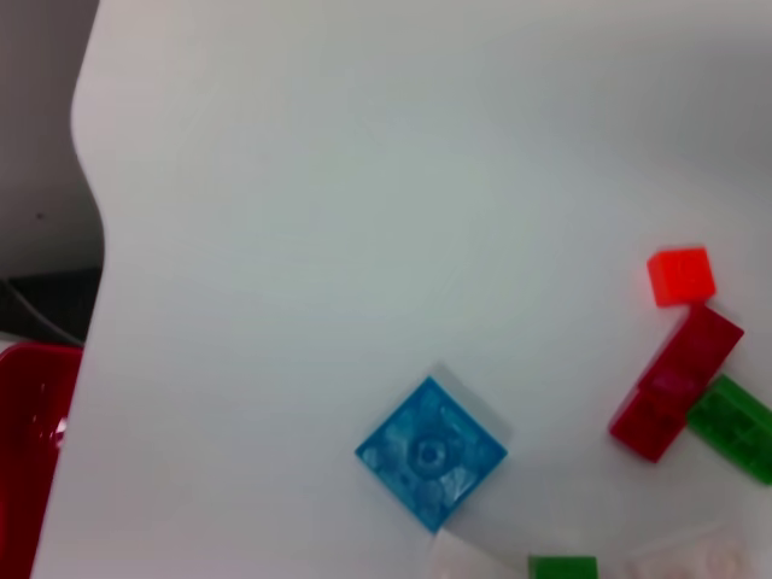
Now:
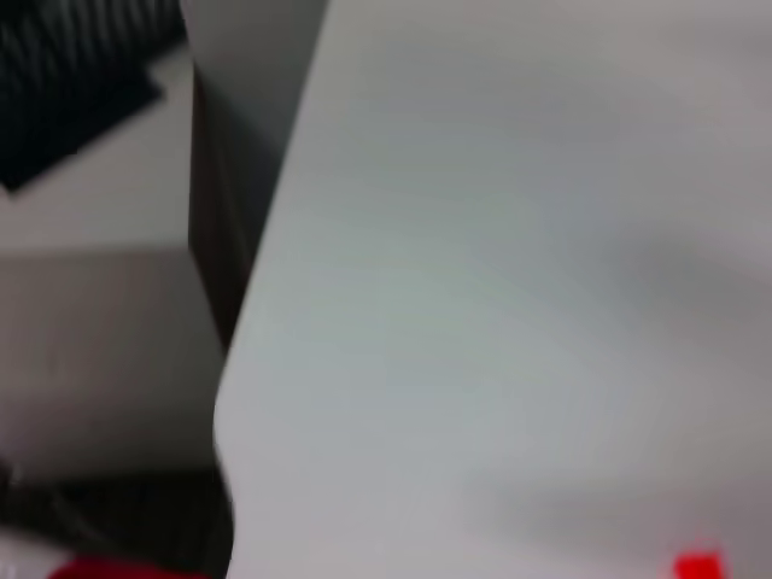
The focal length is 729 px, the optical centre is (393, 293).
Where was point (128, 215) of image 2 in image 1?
out of view
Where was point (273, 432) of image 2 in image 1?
[142, 158]
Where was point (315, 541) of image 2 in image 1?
[197, 280]
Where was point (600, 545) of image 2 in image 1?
[541, 277]
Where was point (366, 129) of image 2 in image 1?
out of view
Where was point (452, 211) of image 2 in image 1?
out of view
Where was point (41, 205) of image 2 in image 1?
out of view
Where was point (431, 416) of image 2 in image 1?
[341, 136]
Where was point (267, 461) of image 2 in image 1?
[135, 192]
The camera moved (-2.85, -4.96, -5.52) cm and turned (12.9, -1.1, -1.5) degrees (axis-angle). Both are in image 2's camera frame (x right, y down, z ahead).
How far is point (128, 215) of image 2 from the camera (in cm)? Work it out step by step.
Same point in image 1: out of view, so can't triangulate
Depth by eye ≈ 71.0 cm
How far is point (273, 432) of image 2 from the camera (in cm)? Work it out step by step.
Same point in image 1: (142, 158)
Lens distortion: small
Corrected for the turn = (142, 158) rotated by (-12.9, 1.1, 1.5) degrees = (163, 318)
Disparity in y = 318 - 432 = -114 px
Pixels from centre = 318 - 293 = 25 px
Depth = (focal length · move down - pixels from centre · move ahead) / disparity = (729 · (-4.96) - 25 · (-5.52)) / (-114) = (-3615.84 - (-138)) / (-114) = -3477.84 / (-114) = 30.5 cm
